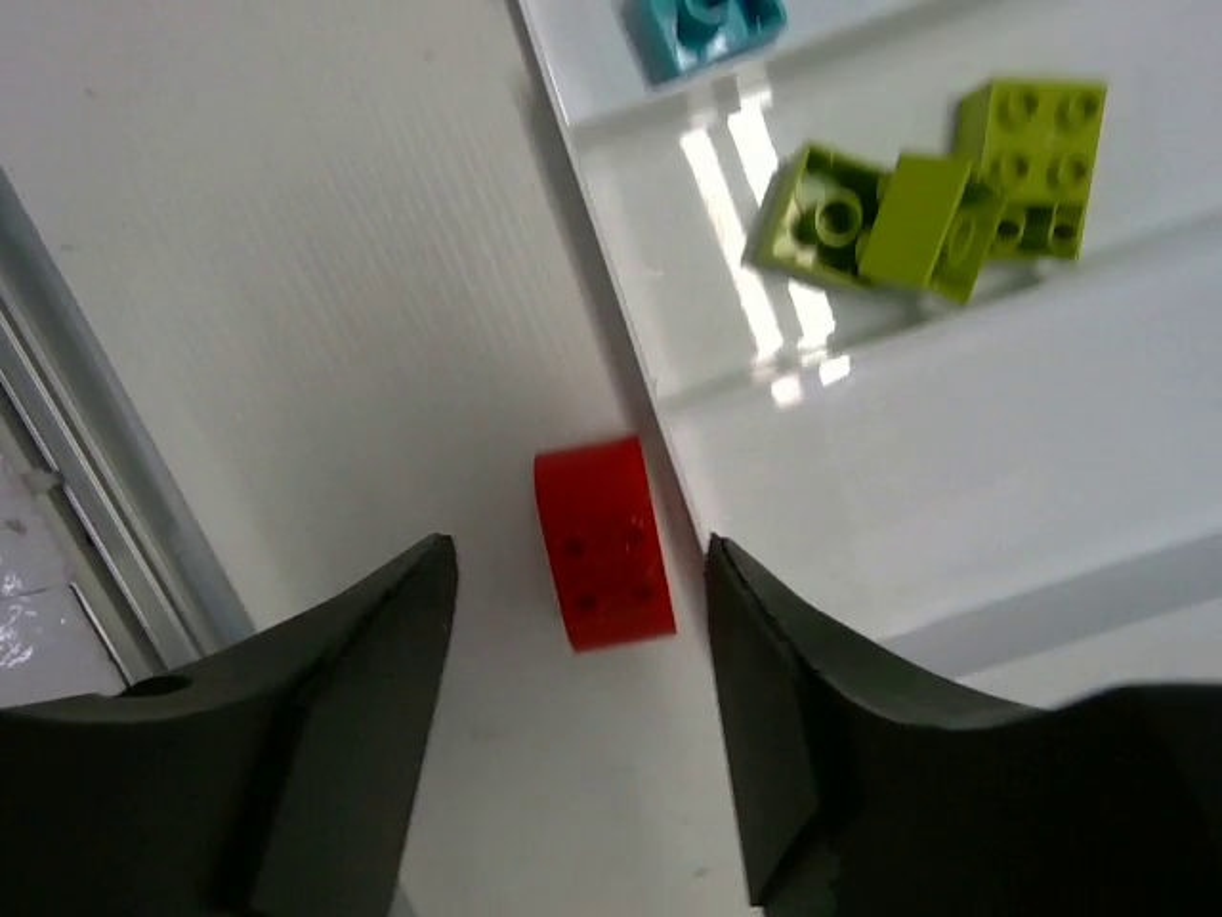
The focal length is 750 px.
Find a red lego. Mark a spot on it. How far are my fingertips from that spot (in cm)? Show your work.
Where the fingertips would meet: at (579, 553), depth ≈ 14.9 cm
Red lego: at (592, 488), depth ≈ 20.9 cm
Forward = object depth - fingertip depth = 20.9 - 14.9 = 6.0 cm
Right of the fingertips ≈ 0.1 cm
Down from the fingertips ≈ -1.1 cm
Total distance = √(forward² + right² + down²) = √(6.0² + 0.1² + (-1.1)²) = 6.1 cm
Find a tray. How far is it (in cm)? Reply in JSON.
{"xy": [936, 476], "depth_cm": 24.0}
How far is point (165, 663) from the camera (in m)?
0.259
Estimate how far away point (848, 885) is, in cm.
7.2
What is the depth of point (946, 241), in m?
0.192
